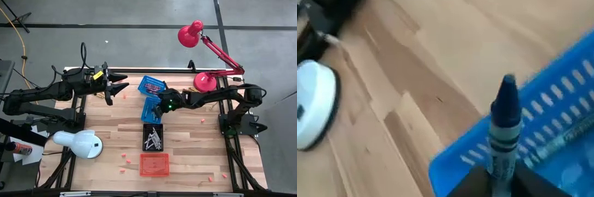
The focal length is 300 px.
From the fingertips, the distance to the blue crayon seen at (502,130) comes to 0.03 m.
